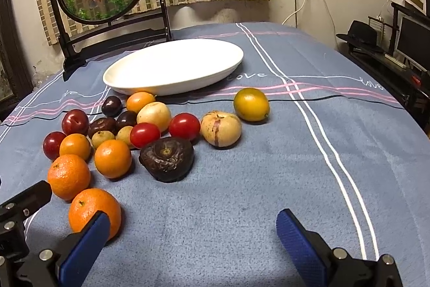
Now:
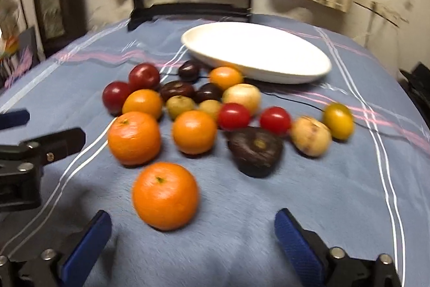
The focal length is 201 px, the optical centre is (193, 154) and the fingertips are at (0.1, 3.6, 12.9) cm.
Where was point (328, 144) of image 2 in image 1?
[238, 130]
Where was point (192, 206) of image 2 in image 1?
[116, 219]
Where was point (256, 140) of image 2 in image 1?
[163, 149]
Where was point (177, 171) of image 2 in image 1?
[95, 193]
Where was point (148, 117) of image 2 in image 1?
[74, 156]
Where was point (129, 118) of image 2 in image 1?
[59, 161]
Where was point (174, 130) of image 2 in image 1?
[95, 161]
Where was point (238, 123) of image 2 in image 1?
[147, 139]
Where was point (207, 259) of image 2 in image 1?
[137, 260]
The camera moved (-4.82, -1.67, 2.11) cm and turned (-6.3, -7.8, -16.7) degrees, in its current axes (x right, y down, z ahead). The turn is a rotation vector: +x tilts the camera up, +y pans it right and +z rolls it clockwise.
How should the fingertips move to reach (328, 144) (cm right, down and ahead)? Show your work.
Match in image 1: (238, 130)
Lens distortion: too large to triangulate
Depth by eye ≈ 15.1 cm
Right of the camera ≈ 12.0 cm
Down from the camera ≈ -0.9 cm
Offset = (right, down, depth) - fingertips = (12.0, -0.9, 15.1) - (0.1, 3.6, 12.9) = (11.9, -4.5, 2.2) cm
Would the fingertips close on that exact spot? no
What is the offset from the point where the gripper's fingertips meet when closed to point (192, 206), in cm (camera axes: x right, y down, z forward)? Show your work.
Match in image 1: (116, 219)
Lens distortion: too large to triangulate
Depth by eye ≈ 12.0 cm
Right of the camera = (x - centre x) × depth / focal length = (192 - 193) × 12.0 / 201 = -0.1 cm
Down from the camera = (y - centre y) × depth / focal length = (206 - 154) × 12.0 / 201 = 3.1 cm
Offset = (right, down, depth) - fingertips = (-0.1, 3.1, 12.0) - (0.1, 3.6, 12.9) = (-0.2, -0.5, -0.9) cm
Would the fingertips close on that exact spot? yes
